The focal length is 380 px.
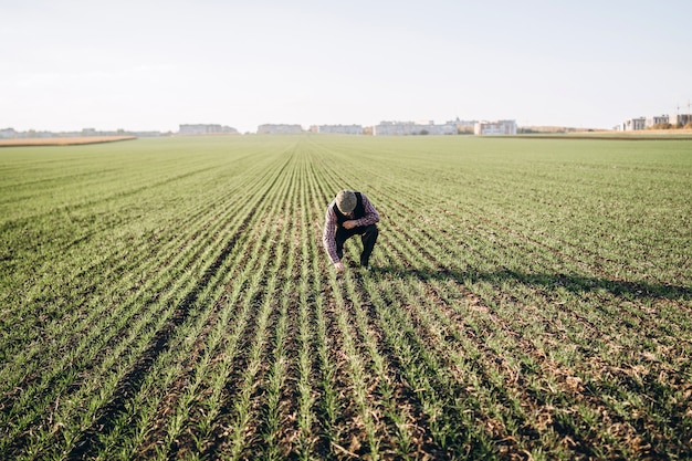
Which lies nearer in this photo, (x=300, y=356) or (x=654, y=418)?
(x=654, y=418)

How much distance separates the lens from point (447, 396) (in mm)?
3957

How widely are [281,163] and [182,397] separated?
115ft

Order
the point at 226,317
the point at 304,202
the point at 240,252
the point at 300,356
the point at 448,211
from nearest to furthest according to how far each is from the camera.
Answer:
the point at 300,356 → the point at 226,317 → the point at 240,252 → the point at 448,211 → the point at 304,202

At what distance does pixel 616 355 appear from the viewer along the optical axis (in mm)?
4574

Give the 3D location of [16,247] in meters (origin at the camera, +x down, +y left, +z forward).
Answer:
(0.43, 8.58, 9.95)

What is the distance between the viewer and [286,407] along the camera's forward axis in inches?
151

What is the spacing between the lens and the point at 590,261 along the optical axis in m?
7.78

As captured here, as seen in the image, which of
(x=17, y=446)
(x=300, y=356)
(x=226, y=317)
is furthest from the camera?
(x=226, y=317)

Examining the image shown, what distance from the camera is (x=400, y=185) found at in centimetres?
2017

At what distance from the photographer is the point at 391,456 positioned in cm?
326

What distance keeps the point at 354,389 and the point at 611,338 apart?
3458mm

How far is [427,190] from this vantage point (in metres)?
18.0

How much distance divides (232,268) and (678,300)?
7.79m

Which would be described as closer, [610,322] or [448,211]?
[610,322]

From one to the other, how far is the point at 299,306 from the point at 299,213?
7703mm

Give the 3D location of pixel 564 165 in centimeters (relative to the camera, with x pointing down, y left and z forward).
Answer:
(-479, -1605, 2812)

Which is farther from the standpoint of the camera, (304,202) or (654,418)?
(304,202)

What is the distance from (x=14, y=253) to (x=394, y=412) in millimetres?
10280

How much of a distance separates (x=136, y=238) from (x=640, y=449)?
441 inches

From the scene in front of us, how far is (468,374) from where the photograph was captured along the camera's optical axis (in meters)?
4.29

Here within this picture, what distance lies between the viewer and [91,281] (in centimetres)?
739

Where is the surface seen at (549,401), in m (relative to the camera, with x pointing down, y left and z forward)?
(1.70, -2.03, 3.80)
